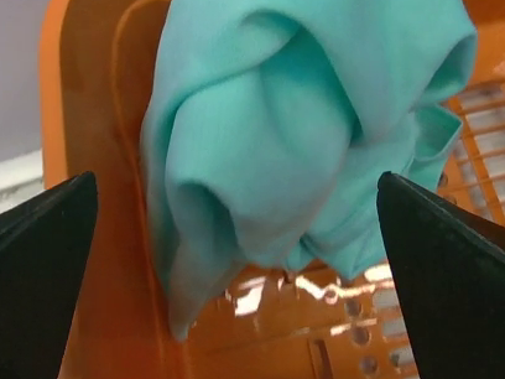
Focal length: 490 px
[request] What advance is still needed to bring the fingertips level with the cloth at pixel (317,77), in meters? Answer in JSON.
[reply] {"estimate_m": 0.044}
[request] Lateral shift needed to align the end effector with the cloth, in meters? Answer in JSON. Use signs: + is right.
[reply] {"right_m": 0.029}
